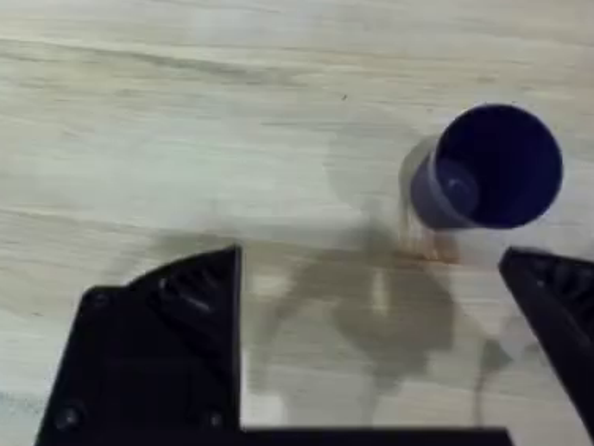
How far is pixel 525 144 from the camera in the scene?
0.38m

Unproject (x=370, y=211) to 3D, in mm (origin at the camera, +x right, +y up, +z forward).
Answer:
(56, 9, 450)

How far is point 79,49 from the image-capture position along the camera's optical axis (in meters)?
0.45

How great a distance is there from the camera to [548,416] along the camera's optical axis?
439mm

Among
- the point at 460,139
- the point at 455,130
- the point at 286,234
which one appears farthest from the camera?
the point at 286,234

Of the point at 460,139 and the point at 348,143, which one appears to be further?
the point at 348,143

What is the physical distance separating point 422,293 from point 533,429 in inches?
4.91

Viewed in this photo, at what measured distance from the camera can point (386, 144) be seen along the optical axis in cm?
45.7

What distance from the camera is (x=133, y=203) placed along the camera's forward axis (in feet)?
1.44

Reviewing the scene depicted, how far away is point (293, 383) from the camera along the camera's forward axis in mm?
431

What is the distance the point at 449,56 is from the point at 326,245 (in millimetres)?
180

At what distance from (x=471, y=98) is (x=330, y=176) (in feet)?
0.41

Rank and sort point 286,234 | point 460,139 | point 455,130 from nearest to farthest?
1. point 455,130
2. point 460,139
3. point 286,234

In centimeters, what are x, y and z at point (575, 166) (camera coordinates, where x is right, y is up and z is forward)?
(21.2, 4.3, 46.4)

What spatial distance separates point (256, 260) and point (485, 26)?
0.852ft

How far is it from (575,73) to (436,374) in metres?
0.26

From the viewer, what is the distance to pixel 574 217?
0.46 metres

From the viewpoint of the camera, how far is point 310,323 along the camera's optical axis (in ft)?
1.43

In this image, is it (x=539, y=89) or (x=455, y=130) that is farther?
(x=539, y=89)

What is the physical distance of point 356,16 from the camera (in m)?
0.47

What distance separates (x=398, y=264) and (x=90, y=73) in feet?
0.94

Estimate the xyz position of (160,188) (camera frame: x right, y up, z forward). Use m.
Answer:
(-0.107, 0.027, 0.442)
